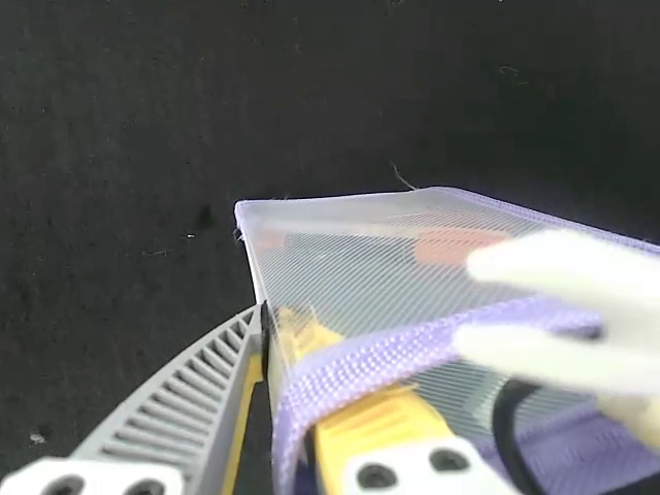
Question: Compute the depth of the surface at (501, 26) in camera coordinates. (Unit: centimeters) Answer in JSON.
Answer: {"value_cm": 34.1}

